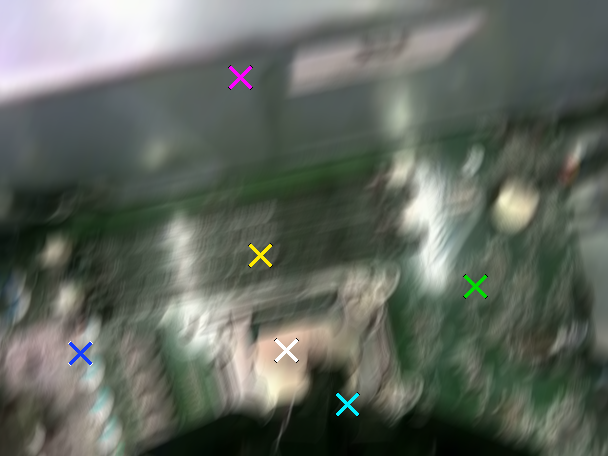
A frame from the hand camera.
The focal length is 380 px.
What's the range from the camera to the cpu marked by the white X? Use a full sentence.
From the viewpoint of this photo, the cpu marked by the white X is 172 mm away.

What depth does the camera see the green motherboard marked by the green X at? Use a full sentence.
From the look of it, the green motherboard marked by the green X is 184 mm from the camera.

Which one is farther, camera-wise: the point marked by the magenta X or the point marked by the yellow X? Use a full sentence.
Of the two, the point marked by the magenta X and the point marked by the yellow X, the farther is the point marked by the yellow X.

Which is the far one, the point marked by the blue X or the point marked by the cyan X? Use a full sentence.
Between the point marked by the blue X and the point marked by the cyan X, the object deeper in the scene is the point marked by the blue X.

